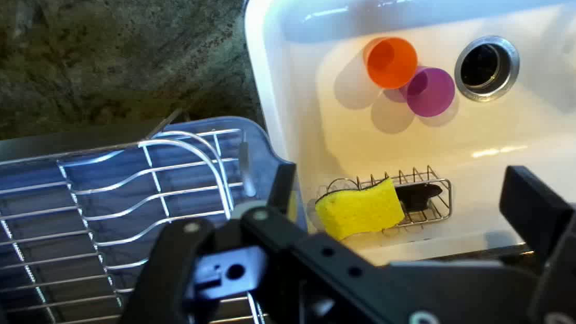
| the yellow sponge at (355, 211) length | 115 mm |
| the orange cup at (389, 52) measured width | 78 mm |
| camera depth of the orange cup at (389, 52) | 590 mm |
| true distance the yellow sponge at (355, 211) to the orange cup at (389, 52) | 247 mm |
